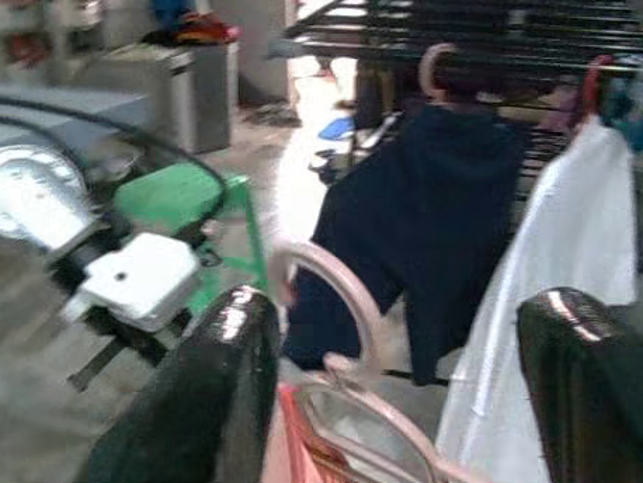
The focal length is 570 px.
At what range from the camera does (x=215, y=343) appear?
79 mm

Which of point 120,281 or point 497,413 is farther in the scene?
point 497,413

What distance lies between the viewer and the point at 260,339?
8.6cm

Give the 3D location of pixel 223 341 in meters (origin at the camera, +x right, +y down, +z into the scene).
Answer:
(-0.014, 0.014, 0.079)

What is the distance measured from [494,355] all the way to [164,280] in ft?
1.473

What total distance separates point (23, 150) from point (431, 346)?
627 millimetres

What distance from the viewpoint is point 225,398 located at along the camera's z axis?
68 mm

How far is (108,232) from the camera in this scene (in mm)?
386

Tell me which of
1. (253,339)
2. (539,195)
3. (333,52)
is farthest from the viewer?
(333,52)

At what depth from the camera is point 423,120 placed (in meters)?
0.815

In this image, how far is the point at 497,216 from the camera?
84.9 cm

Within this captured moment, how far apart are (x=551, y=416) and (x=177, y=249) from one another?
32.2 cm

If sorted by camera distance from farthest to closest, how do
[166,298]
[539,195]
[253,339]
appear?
[539,195] → [166,298] → [253,339]

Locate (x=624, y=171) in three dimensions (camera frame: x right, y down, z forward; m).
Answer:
(0.452, -0.104, 0.822)

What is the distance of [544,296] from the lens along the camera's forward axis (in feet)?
0.311

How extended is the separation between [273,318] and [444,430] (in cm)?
73.3

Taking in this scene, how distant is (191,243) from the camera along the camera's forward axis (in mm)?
408

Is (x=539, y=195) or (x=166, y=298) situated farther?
(x=539, y=195)

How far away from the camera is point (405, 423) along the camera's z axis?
1.061 feet

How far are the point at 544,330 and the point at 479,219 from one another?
0.779 m

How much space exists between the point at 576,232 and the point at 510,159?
153 millimetres

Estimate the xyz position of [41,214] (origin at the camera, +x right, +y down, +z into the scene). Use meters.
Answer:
(-0.184, -0.018, 0.386)
